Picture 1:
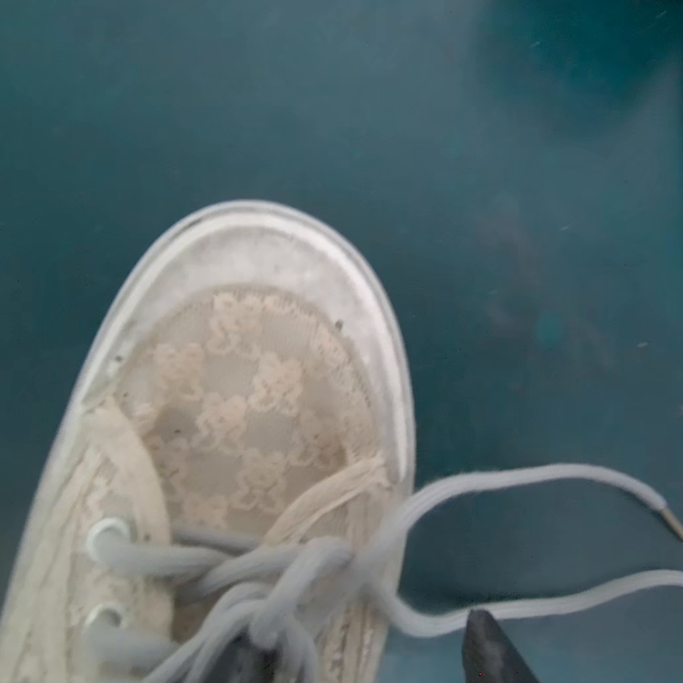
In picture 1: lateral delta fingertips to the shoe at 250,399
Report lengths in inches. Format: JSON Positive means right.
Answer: {"right_in": -1.5}
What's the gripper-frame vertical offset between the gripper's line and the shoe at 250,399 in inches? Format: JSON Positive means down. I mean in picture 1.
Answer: {"down_in": -0.8}
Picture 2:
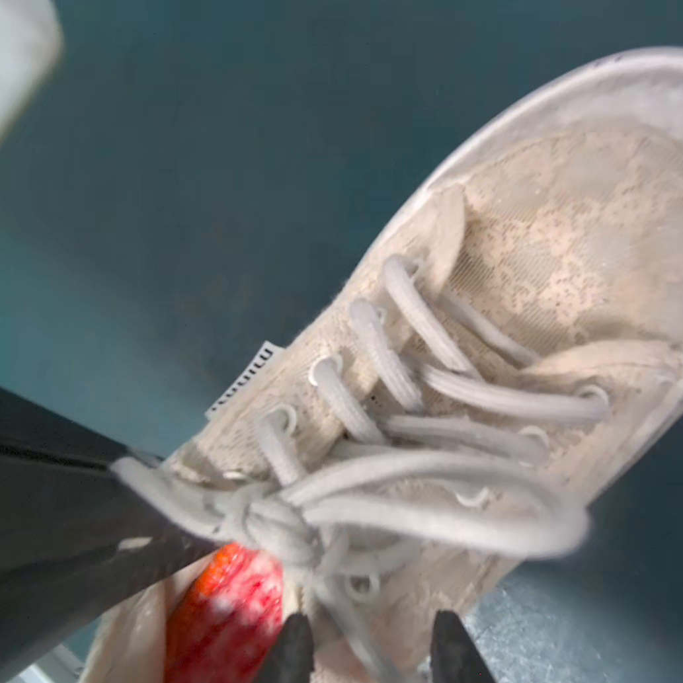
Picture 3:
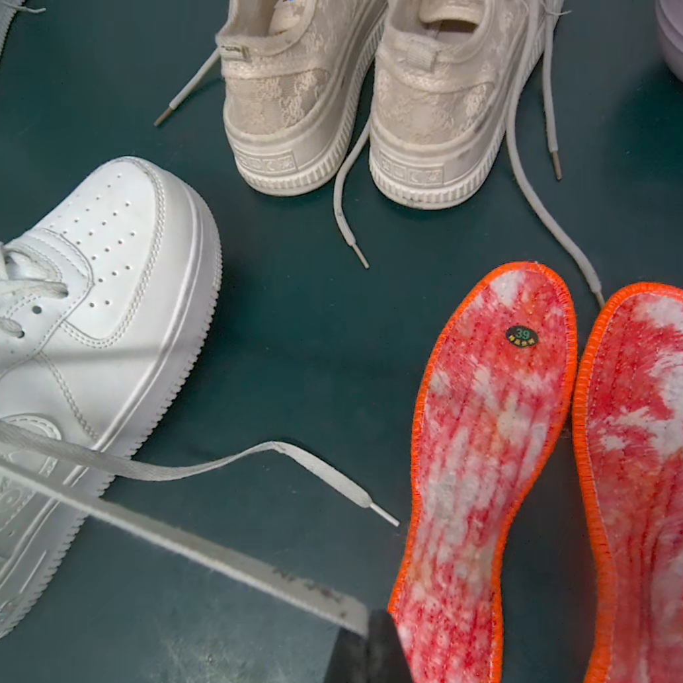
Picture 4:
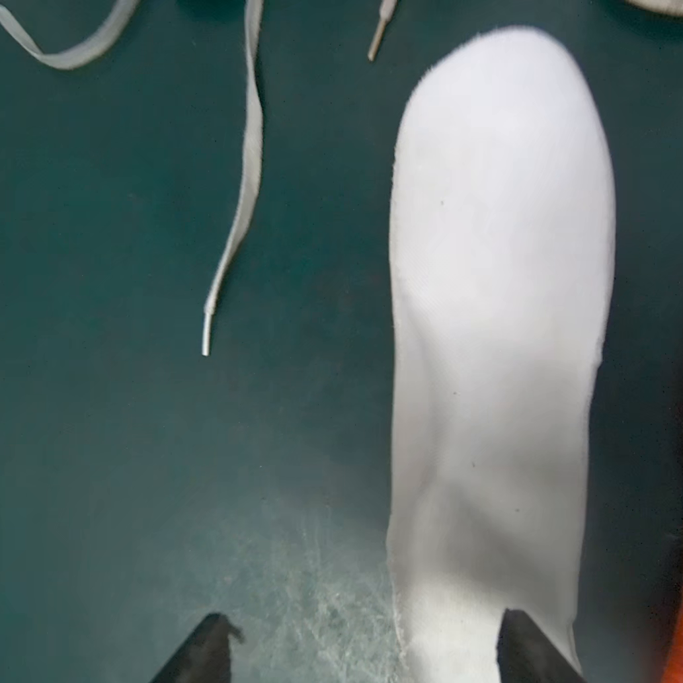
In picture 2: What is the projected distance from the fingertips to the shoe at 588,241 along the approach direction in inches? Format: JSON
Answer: {"value_in": 2.4}
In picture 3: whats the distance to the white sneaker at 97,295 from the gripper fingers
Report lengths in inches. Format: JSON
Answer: {"value_in": 8.2}
